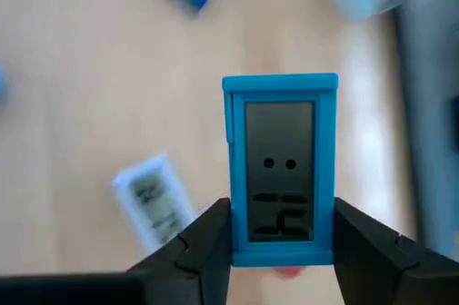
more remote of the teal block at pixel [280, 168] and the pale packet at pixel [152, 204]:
The pale packet
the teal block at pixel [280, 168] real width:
3.2 cm
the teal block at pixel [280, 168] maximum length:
5.9 cm
